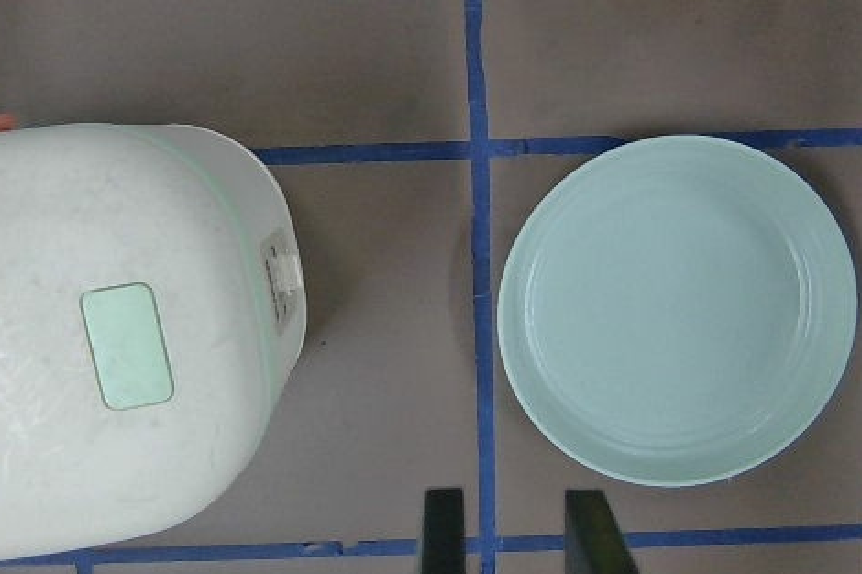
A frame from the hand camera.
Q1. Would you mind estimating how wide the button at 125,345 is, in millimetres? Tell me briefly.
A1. The span of the button at 125,345 from edge to edge is 26 mm.

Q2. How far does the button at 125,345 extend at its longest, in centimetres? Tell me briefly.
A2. The longest measurement of the button at 125,345 is around 4.4 cm.

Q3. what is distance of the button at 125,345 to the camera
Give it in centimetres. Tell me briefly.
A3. Relative to the camera, the button at 125,345 sits at a depth of 30.5 cm.

